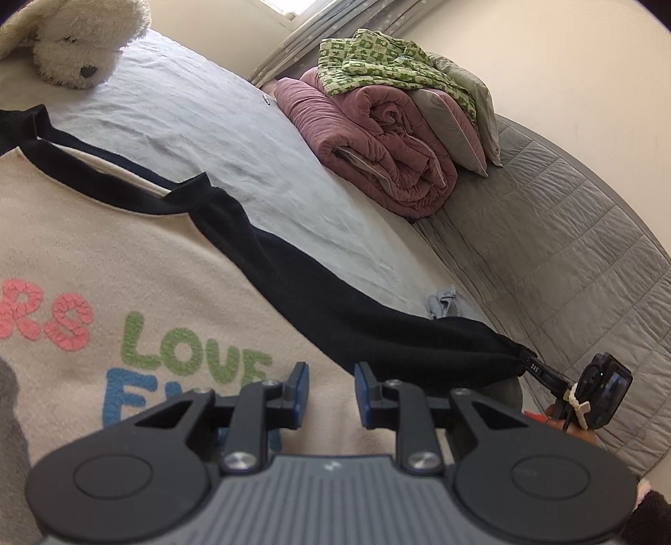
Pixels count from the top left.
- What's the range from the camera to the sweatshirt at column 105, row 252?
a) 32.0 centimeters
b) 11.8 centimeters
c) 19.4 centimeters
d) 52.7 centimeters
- b
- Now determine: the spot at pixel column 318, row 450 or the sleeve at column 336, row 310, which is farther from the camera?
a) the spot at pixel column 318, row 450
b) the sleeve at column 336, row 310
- b
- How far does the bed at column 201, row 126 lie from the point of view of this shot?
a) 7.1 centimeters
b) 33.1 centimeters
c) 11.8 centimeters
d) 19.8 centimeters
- b
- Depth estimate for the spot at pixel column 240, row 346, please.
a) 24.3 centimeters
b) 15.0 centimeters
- b
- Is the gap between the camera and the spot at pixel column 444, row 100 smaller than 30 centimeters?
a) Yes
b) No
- b
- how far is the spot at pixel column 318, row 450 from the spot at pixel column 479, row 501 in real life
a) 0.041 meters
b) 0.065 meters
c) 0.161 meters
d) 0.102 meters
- d
